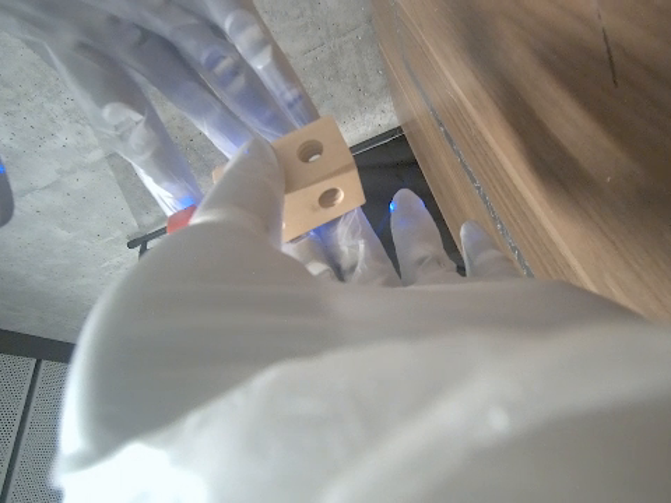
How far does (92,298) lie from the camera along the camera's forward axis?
117.5 centimetres

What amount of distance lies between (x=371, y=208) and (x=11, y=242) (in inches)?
37.57

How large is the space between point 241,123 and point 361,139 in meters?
0.688

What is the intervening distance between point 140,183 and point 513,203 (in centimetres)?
88.9

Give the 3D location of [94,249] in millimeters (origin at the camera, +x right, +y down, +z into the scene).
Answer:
(-695, -4, 1000)

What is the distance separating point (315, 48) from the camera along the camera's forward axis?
684 mm

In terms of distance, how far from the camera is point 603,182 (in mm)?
141

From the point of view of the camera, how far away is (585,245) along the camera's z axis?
17.3 centimetres

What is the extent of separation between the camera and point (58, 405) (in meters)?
1.275

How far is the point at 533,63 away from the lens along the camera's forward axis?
16.7 centimetres

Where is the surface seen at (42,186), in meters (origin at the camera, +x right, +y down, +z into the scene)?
(-0.677, -0.138, 0.819)

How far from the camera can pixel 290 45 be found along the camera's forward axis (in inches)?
26.48

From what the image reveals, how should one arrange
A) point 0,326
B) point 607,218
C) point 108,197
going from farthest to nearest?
1. point 0,326
2. point 108,197
3. point 607,218

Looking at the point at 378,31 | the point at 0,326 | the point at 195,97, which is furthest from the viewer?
the point at 0,326

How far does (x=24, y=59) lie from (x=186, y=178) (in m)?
0.706

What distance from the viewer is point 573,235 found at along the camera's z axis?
0.181 metres

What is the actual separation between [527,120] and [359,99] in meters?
0.655

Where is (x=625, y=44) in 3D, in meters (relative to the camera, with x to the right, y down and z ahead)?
(0.110, -0.072, 0.107)

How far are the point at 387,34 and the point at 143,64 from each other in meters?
0.493

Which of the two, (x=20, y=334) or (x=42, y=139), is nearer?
(x=42, y=139)

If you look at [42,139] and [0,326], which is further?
[0,326]

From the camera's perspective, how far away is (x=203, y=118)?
18.9cm

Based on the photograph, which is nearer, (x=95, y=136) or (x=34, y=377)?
(x=95, y=136)
